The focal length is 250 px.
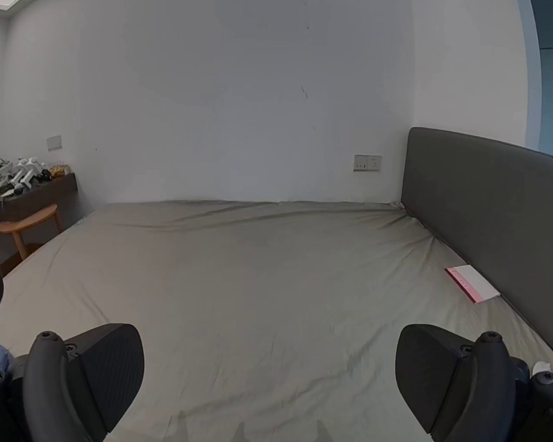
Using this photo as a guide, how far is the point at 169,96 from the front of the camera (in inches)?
48.29

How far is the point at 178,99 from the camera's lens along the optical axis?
4.058 ft

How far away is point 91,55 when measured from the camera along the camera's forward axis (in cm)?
106.4

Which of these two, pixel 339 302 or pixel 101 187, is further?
pixel 101 187

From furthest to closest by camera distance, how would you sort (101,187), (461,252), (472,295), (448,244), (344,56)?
(101,187) → (344,56) → (448,244) → (461,252) → (472,295)

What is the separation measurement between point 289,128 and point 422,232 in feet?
2.973

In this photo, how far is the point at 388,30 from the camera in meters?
1.072

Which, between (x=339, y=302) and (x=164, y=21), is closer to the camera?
(x=339, y=302)

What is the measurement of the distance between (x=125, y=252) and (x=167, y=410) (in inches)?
29.05

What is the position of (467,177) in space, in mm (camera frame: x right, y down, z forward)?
(796, -174, 819)

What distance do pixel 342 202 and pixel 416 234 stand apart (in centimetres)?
52.2

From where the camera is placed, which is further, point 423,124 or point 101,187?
point 101,187

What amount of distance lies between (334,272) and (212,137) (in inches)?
39.34

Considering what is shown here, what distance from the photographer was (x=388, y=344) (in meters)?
0.540

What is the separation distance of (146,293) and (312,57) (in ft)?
4.507

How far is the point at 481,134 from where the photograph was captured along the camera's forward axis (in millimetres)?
762

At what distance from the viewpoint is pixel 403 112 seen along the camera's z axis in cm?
127.4

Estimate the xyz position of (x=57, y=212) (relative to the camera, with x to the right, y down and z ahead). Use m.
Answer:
(-1.397, -0.043, 1.171)

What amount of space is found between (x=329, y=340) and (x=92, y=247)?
106.3cm

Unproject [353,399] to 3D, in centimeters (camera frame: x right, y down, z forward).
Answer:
(16.2, 37.3, 41.5)

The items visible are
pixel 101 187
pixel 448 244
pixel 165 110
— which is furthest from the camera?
pixel 101 187

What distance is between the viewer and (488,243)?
0.707 metres

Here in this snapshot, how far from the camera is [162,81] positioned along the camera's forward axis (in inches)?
46.74
